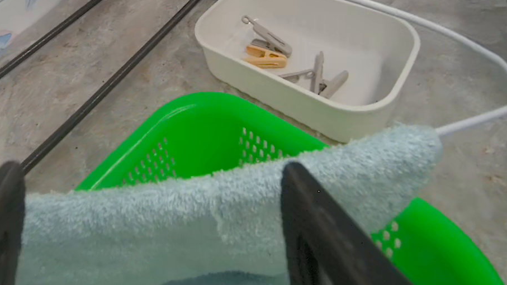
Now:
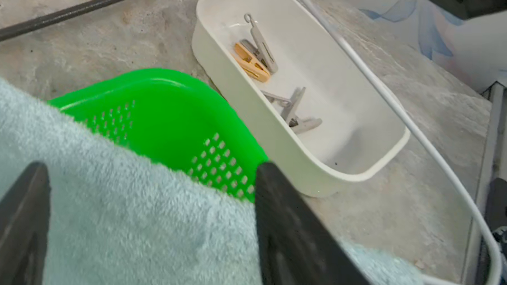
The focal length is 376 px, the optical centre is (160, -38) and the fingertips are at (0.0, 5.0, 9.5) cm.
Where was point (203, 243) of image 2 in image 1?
[217, 222]
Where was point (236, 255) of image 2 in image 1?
[253, 210]
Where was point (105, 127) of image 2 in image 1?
[151, 174]
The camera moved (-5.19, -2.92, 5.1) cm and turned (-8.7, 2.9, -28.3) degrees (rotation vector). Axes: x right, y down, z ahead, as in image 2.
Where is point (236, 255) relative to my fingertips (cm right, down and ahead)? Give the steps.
Match in image 1: (253, 210)
Lens distortion: small
With the camera's turn undone = (253, 210) rotated by (8.7, -2.9, 28.3) degrees = (123, 144)
Disparity in x = 123 - 236 = -113 px
Pixels from centre = 123 - 160 = -37 px
Depth = (focal length · move right - pixels from centre · move ahead) / disparity = (376 · (-5.19) - (-37) · 5.1) / (-113) = (-1951.44 - (-188.7)) / (-113) = -1762.74 / (-113) = 15.6 cm
Right of the camera ≈ 3.2 cm
Down from the camera ≈ 11.4 cm
Offset = (right, down, depth) - fingertips = (3.2, 11.4, 15.6) - (0.0, 5.0, 9.5) = (3.2, 6.4, 6.1) cm
Between the fingers? no
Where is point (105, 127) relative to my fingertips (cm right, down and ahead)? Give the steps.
Match in image 1: (151, 174)
Lens distortion: small, but non-square pixels can throw off triangulation
Depth ≈ 31.0 cm
Right of the camera ≈ -4.5 cm
Down from the camera ≈ 12.7 cm
Offset = (right, down, depth) - fingertips = (-4.5, 12.7, 31.0) - (0.0, 5.0, 9.5) = (-4.5, 7.7, 21.5) cm
Between the fingers? no
